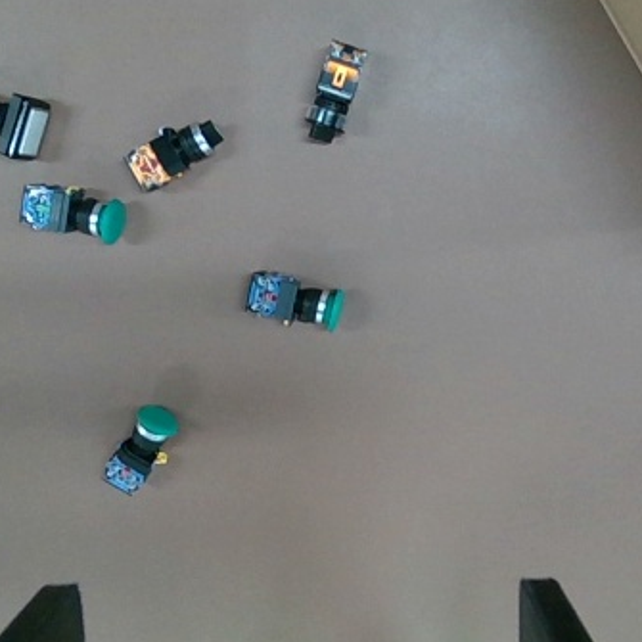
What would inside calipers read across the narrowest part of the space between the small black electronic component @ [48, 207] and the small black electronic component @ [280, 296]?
11 centimeters
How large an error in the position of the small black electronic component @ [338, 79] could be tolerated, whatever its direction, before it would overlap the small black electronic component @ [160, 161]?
7 centimeters
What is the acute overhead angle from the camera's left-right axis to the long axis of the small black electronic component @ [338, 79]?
72 degrees
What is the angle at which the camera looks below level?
77 degrees
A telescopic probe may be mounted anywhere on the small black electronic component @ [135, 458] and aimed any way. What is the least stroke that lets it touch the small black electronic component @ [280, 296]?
12 centimeters
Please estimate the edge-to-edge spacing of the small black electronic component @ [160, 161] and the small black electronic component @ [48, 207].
2 centimeters
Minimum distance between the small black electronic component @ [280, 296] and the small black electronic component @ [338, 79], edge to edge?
11 centimeters
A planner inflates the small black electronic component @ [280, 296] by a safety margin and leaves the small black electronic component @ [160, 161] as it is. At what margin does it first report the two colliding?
10 centimeters
